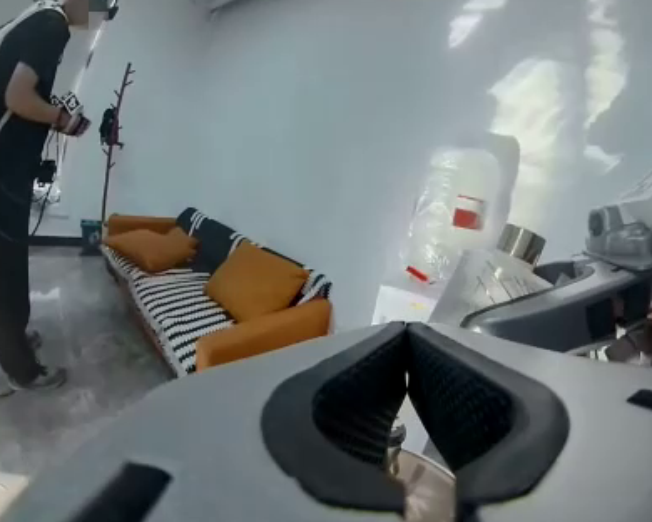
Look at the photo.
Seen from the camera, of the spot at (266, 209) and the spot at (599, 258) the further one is the spot at (266, 209).
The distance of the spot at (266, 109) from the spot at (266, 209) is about 0.71 m.
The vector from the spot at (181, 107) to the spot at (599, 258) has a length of 3.45 m.
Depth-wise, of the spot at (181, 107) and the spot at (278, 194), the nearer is the spot at (278, 194).
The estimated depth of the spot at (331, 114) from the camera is 1.25 m.
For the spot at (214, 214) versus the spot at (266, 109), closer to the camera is the spot at (266, 109).
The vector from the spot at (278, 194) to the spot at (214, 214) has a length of 0.77 m.
